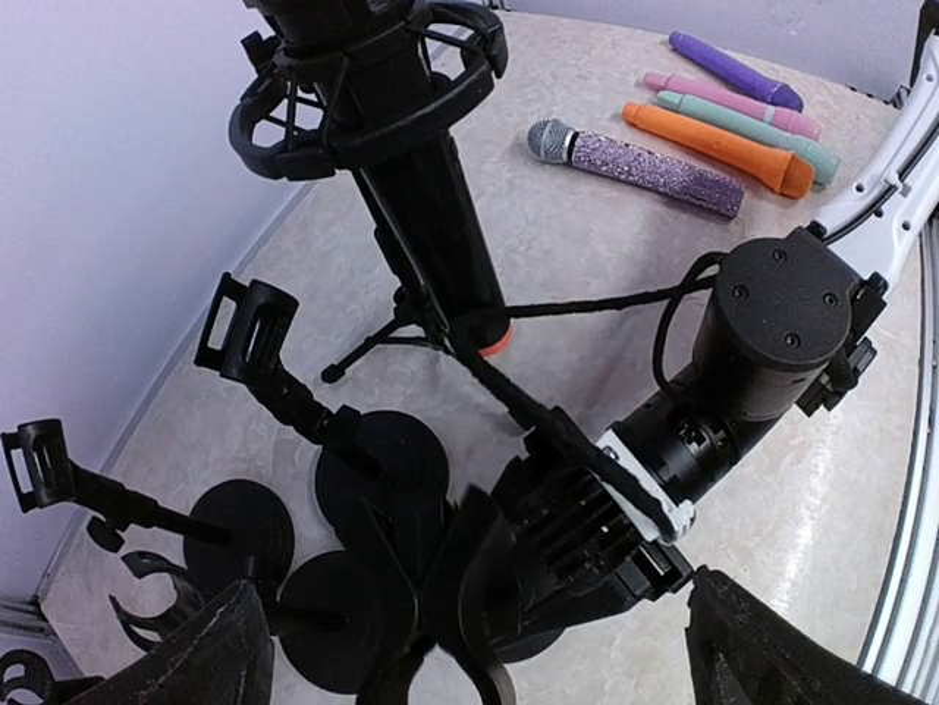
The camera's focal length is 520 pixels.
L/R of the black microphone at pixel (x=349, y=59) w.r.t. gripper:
Left.
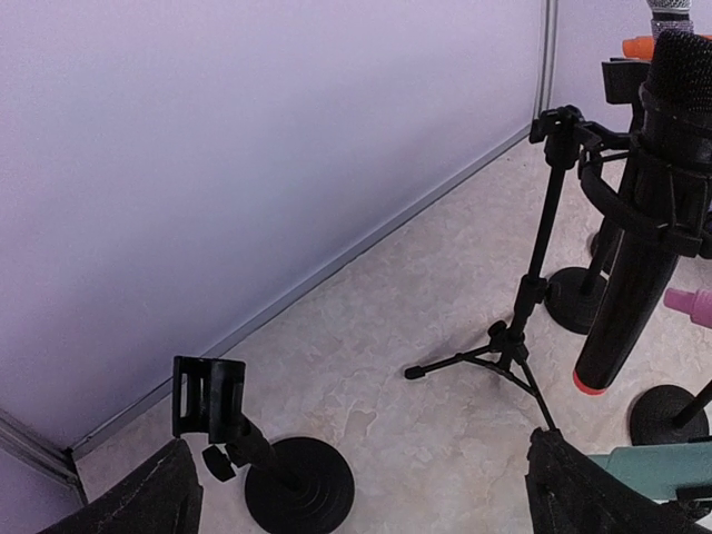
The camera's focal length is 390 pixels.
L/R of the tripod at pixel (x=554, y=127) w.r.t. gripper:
Right.
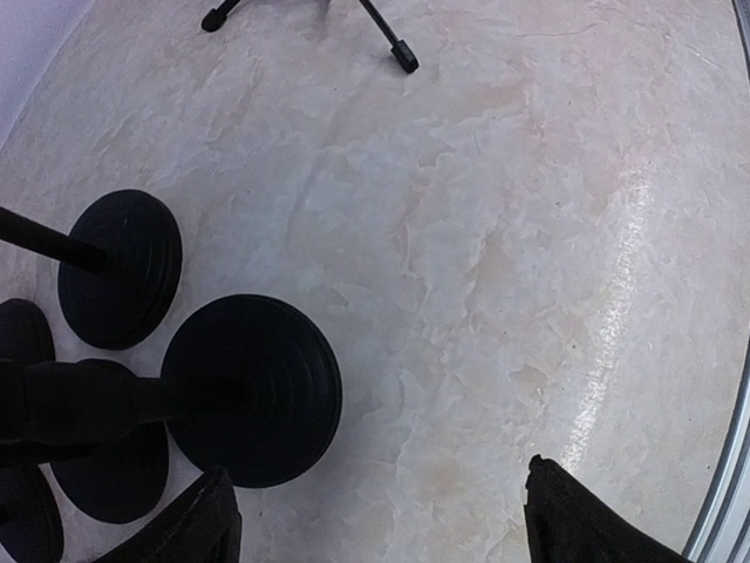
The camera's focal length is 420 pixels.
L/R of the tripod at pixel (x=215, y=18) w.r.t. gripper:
Left.
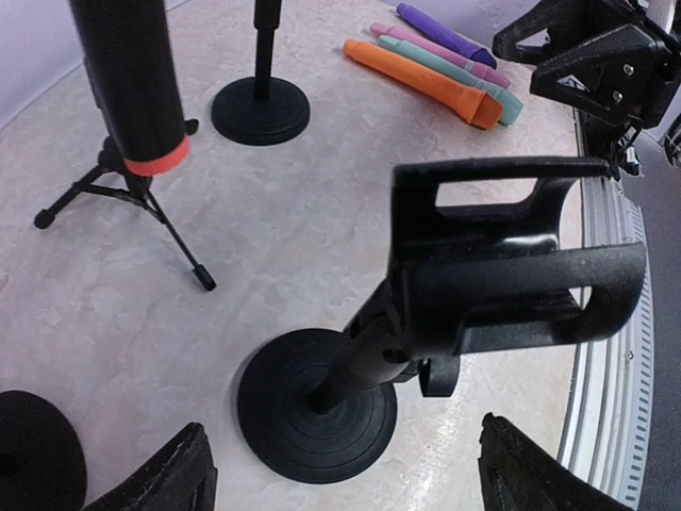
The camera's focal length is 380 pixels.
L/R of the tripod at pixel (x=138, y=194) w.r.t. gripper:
Left.
